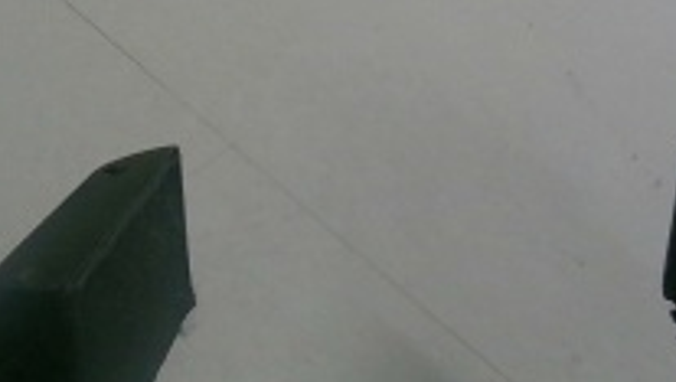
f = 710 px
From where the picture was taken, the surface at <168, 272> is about 3.7 in away.
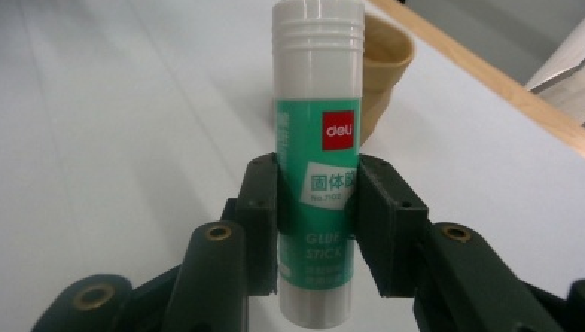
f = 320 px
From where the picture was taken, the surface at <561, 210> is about 9.9 in away.
